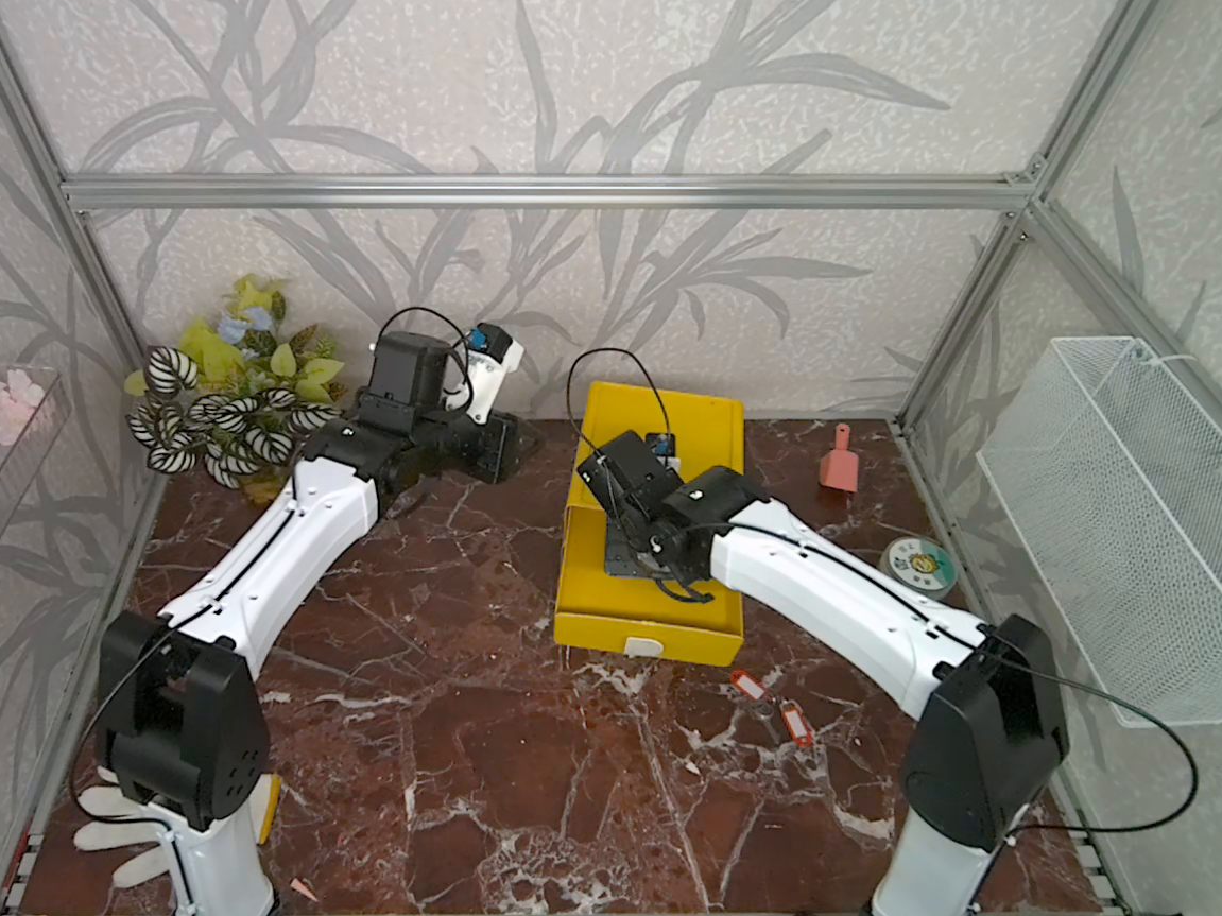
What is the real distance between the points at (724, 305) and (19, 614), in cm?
99.6
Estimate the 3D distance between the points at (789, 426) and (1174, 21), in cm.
62.4
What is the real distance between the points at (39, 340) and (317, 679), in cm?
53.7
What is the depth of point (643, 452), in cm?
68.1
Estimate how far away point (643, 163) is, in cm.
96.1
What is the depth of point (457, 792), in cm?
86.8
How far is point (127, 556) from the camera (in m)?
1.123
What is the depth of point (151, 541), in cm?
109.2
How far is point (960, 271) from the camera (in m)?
1.076
